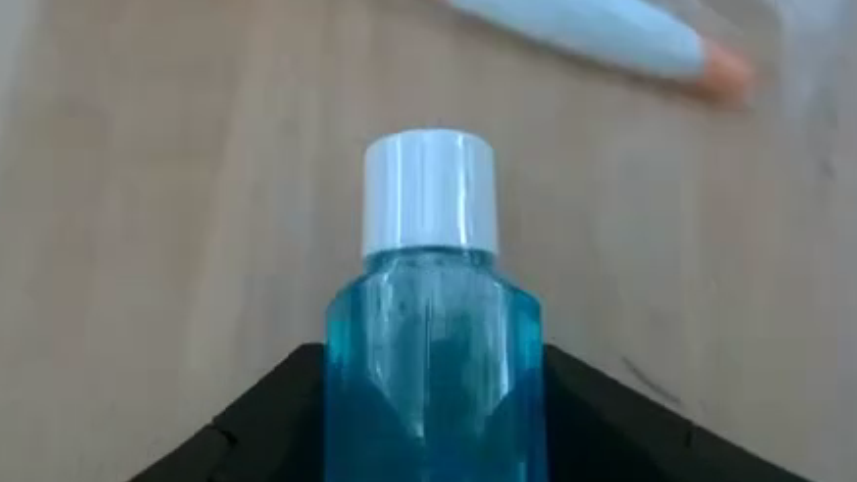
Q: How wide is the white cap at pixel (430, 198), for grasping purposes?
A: 2.0 cm
